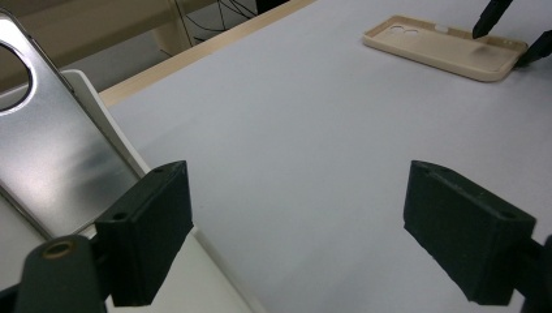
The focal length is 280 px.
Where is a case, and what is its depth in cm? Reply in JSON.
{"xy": [449, 50], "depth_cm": 33.7}
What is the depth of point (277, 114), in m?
0.302
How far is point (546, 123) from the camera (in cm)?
24.2
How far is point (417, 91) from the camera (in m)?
0.295
